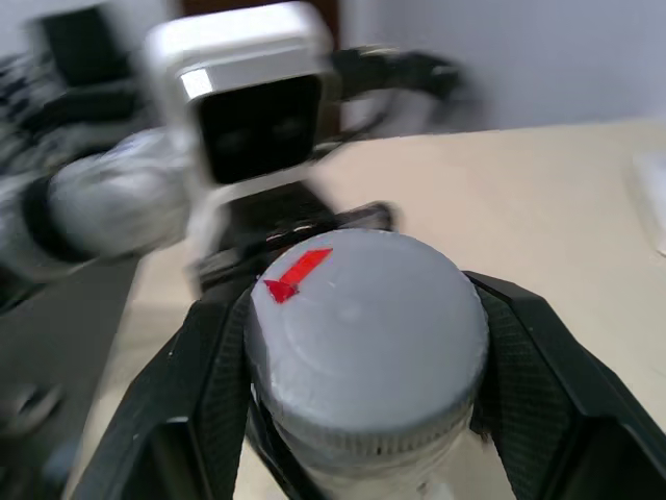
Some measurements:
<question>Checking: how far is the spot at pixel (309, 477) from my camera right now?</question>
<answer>8.3 centimetres</answer>
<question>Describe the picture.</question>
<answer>Black gripper fingers surround a container with a grey cap marked in red, with a white and black robot arm and a pale tabletop behind it.</answer>
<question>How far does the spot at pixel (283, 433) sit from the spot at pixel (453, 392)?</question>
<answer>3.1 centimetres</answer>
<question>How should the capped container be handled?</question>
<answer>Hold it firmly around the sides and keep it upright.</answer>
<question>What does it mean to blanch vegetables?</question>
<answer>Boil briefly, then chill in ice water</answer>
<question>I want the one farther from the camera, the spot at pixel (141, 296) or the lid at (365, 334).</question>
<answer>The spot at pixel (141, 296)</answer>
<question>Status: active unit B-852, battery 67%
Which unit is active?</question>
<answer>Unit B-852</answer>
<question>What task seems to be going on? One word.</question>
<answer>Grasping</answer>
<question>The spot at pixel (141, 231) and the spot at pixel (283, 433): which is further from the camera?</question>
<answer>The spot at pixel (141, 231)</answer>
